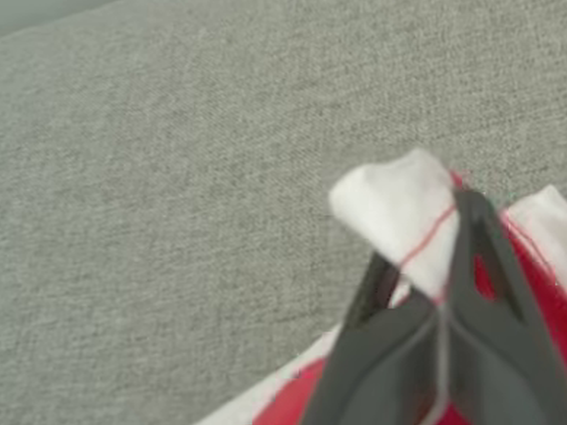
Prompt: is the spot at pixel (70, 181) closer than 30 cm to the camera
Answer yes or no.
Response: yes

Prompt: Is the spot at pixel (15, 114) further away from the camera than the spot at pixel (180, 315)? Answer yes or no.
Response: yes

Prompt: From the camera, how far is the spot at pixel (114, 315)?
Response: 19.1 cm

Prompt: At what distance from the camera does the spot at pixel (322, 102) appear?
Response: 19.4 cm

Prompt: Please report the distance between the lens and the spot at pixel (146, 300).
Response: 18.8 cm

